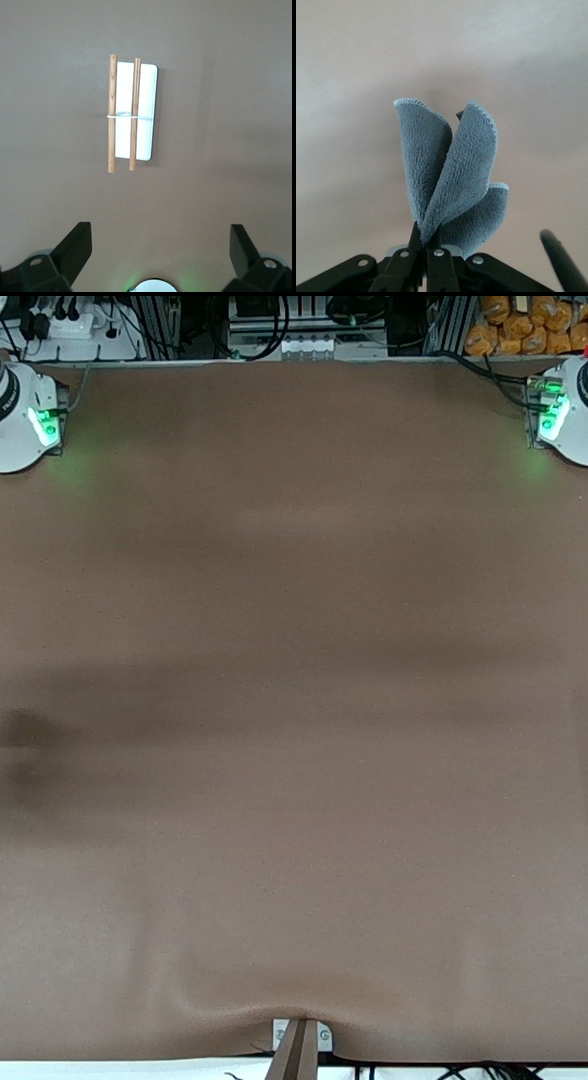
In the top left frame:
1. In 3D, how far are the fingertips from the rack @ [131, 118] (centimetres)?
37.3 centimetres
